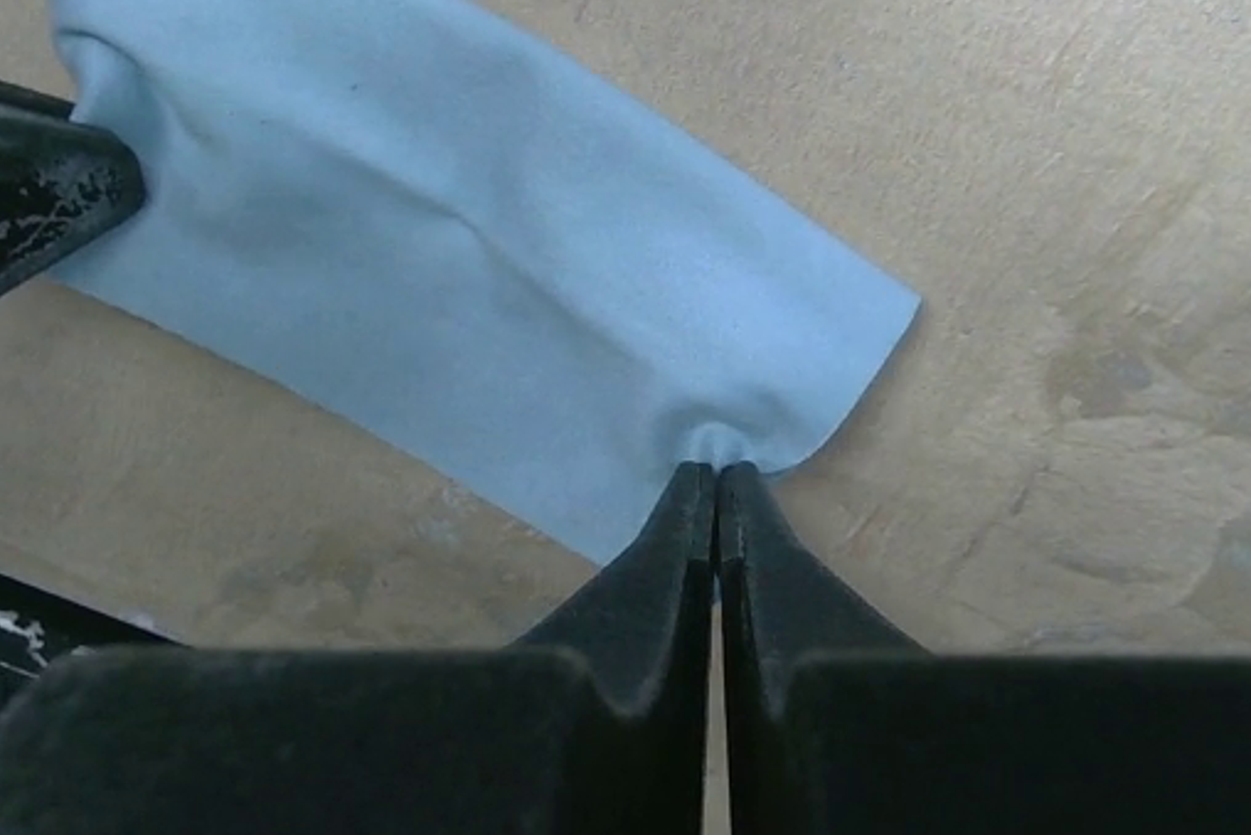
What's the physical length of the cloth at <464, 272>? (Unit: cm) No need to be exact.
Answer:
13
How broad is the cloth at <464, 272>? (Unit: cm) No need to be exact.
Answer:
7
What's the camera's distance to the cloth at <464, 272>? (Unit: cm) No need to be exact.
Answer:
15
